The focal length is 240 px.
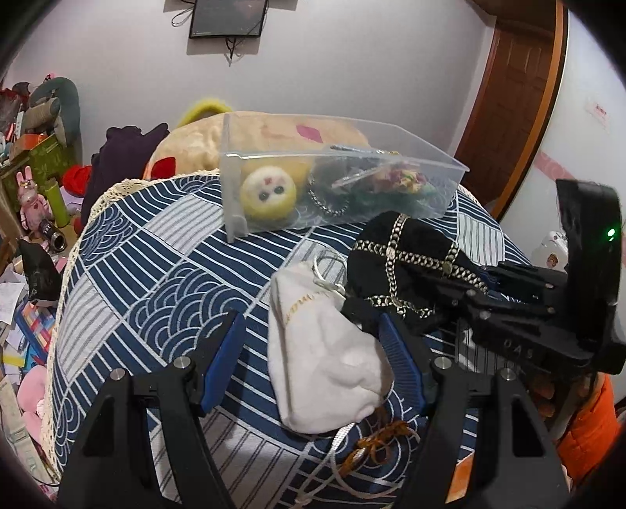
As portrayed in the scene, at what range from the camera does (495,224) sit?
258 millimetres

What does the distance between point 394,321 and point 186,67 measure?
59.90 inches

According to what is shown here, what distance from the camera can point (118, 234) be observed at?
181mm

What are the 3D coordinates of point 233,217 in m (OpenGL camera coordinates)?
(-0.062, 0.028, -0.180)

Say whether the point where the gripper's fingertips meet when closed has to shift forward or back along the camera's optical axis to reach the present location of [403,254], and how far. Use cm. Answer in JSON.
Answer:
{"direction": "forward", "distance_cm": 3.3}

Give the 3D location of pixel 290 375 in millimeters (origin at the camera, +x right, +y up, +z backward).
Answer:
(-10, -52, -93)

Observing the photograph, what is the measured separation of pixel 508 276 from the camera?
14.6 cm

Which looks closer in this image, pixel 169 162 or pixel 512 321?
pixel 512 321

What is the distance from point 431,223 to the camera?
254 mm

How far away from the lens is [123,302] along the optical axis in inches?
5.30

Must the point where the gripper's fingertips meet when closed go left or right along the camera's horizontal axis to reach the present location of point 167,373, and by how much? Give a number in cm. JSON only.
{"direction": "left", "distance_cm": 4.9}

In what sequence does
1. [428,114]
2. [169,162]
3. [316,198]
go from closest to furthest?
[316,198] → [169,162] → [428,114]

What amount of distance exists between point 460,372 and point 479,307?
66 millimetres

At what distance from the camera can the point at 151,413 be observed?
0.292ft

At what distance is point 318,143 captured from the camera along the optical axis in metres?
0.312

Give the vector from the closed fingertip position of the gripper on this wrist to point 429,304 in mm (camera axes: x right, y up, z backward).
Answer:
(76, 1, -13)

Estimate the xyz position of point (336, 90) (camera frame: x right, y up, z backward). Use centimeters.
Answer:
(15.1, 105.8, -130.6)

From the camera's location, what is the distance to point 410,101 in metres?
1.489

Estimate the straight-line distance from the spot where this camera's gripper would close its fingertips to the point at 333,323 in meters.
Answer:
0.022

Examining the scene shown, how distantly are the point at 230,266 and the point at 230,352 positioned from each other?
9.5 centimetres

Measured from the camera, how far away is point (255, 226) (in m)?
0.194

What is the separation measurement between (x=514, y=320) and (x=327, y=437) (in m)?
0.120

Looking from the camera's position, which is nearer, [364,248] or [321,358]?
[321,358]

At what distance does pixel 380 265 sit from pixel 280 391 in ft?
0.342

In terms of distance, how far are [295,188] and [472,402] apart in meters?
0.172

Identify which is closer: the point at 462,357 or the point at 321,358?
the point at 321,358

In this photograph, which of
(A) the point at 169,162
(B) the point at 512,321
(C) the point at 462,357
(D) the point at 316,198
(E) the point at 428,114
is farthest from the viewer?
(E) the point at 428,114
